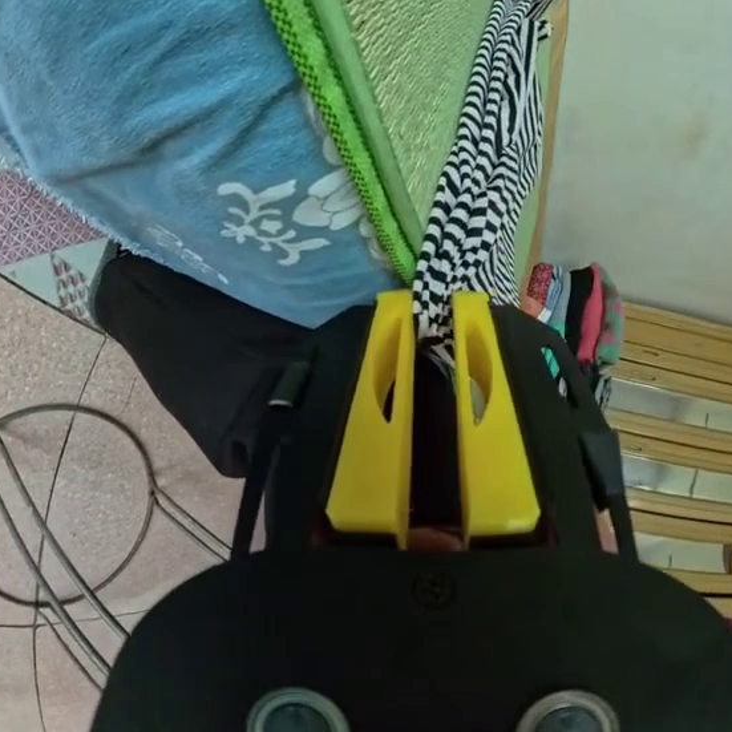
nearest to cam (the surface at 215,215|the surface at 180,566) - The surface at 215,215.
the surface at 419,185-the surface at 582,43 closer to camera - The surface at 419,185.
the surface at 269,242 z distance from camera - 23.5 cm.
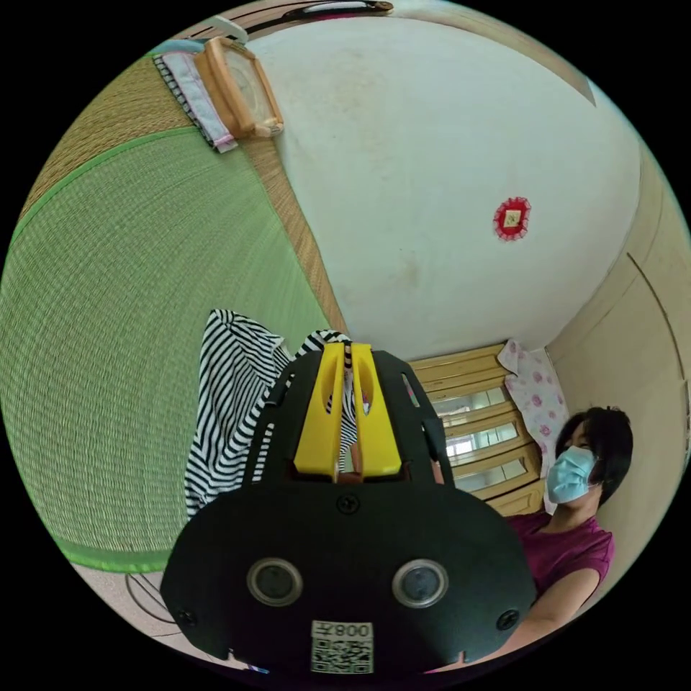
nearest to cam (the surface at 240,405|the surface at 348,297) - The surface at 240,405.
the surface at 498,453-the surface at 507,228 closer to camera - The surface at 507,228.
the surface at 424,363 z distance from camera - 276.9 cm.
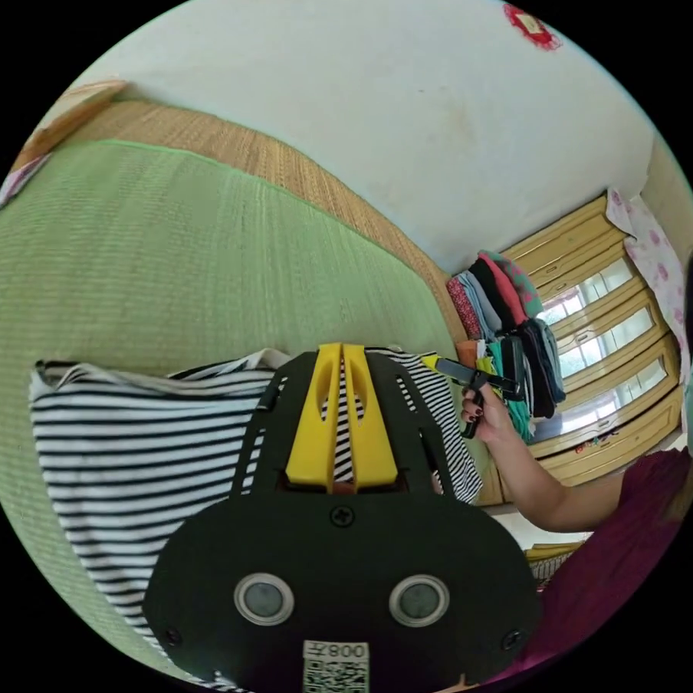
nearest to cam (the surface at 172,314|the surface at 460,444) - The surface at 172,314.
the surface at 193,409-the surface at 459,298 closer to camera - The surface at 193,409.
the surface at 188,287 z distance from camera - 23.0 cm.
